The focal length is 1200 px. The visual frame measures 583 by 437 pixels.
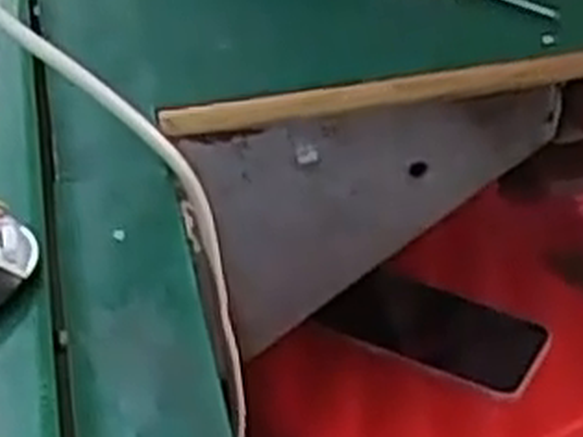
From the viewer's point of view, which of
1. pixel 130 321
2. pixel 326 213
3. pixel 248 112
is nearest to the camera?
pixel 130 321

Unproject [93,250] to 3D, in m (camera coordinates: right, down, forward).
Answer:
(-0.080, 0.013, 0.477)

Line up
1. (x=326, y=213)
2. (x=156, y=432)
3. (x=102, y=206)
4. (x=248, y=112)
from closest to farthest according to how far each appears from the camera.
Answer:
(x=156, y=432)
(x=102, y=206)
(x=248, y=112)
(x=326, y=213)

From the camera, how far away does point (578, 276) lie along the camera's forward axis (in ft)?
4.938

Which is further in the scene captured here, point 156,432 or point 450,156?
point 450,156

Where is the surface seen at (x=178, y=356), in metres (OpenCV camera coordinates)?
(-0.040, 0.048, 0.418)

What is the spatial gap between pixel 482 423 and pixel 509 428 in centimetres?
1.8

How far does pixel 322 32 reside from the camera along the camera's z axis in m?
0.646

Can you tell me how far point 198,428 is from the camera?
39.1 centimetres

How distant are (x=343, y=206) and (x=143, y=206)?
15.1 centimetres

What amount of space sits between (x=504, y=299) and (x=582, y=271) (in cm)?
67.0

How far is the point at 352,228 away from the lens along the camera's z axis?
25.00 inches

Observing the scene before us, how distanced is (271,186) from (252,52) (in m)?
0.074

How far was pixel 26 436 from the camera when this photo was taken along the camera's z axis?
1.339ft

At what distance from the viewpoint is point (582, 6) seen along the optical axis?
62.6cm

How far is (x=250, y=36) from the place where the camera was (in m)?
0.626

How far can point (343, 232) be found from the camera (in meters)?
0.634

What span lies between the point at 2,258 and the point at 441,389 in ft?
1.447

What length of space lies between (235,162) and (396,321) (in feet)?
2.649

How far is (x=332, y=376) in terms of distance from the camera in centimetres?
82.7

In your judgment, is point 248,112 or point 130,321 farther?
point 248,112

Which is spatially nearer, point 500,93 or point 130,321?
point 130,321

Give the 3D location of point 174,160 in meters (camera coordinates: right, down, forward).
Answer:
(-0.051, -0.025, 0.517)
